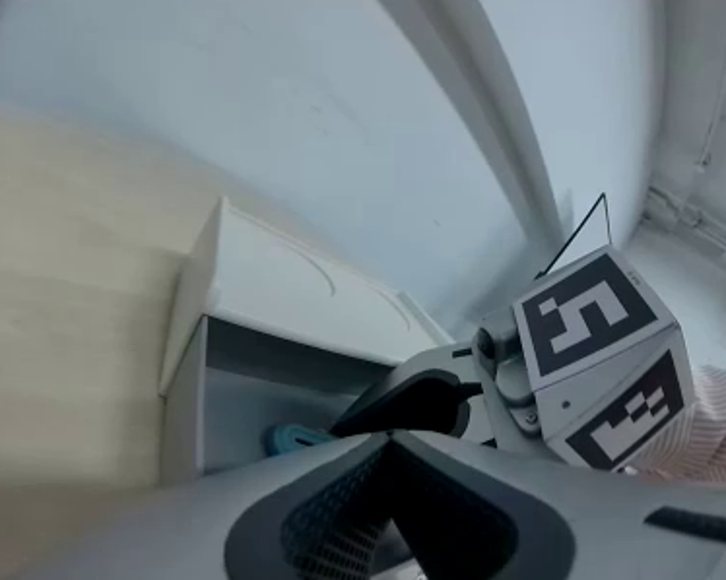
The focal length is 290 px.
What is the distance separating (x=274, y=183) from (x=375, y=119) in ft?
1.121

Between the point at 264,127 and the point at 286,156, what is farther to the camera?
the point at 286,156

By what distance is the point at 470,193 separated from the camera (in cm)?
115.1

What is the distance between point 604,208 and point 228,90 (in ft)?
5.829

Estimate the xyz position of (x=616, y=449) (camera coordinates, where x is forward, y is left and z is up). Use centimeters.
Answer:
(8.7, -10.3, -6.8)

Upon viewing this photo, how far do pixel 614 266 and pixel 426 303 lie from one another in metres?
1.396

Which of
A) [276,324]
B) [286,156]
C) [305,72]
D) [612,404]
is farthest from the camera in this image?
[286,156]

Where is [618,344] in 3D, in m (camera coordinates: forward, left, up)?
(0.091, -0.100, -0.022)

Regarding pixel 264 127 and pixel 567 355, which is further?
pixel 264 127

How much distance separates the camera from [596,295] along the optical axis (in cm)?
11.4

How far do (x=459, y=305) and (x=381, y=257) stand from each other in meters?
0.791

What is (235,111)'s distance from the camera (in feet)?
1.968

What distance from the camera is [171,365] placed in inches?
6.14

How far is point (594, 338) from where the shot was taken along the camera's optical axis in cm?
10.1

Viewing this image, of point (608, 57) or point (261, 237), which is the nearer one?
point (261, 237)

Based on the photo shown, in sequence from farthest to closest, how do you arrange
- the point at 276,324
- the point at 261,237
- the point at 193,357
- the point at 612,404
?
the point at 261,237, the point at 276,324, the point at 193,357, the point at 612,404

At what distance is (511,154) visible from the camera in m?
1.121

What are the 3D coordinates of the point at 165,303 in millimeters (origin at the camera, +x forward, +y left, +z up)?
(224, 165, -12)

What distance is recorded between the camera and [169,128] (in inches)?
21.73

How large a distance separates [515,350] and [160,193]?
0.470 metres

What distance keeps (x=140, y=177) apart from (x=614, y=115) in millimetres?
1974

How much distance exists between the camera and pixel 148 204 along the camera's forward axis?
12.67 inches

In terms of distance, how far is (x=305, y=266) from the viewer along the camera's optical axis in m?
0.261
